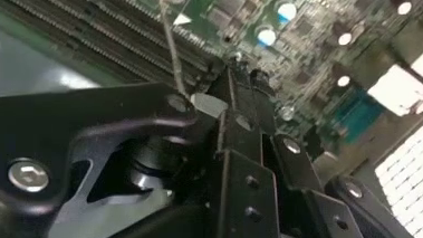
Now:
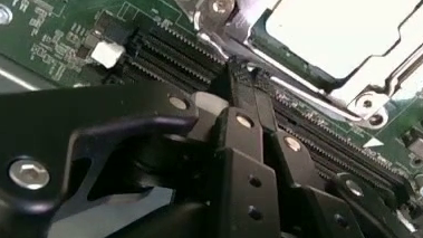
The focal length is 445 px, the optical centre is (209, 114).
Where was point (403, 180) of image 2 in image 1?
[217, 60]
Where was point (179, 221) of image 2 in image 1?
on the gripper
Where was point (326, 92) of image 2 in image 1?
out of view
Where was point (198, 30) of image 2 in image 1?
out of view
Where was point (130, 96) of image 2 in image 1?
on the gripper
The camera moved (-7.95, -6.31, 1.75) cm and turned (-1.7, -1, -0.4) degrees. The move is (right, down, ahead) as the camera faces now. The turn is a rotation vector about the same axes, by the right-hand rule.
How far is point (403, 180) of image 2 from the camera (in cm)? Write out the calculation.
Match in image 1: (217, 60)
Lens distortion: small
Corrected for the turn = (217, 60) rotated by (1.7, 1, 0.4) degrees = (225, 47)
Parallax in x = 225 - 403 = -178 px
Pixels from centre = 225 - 209 = 16 px
Depth = (focal length × move right - pixels from centre × move ahead) / parallax = (445 × (-7.95) - 16 × 1.75) / (-178) = (-3537.75 - 28) / (-178) = -3565.75 / (-178) = 20.0 cm
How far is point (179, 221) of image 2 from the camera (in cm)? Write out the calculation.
Match in image 1: it moves with the camera, so can't triangulate
Estimated depth ≈ 8.1 cm
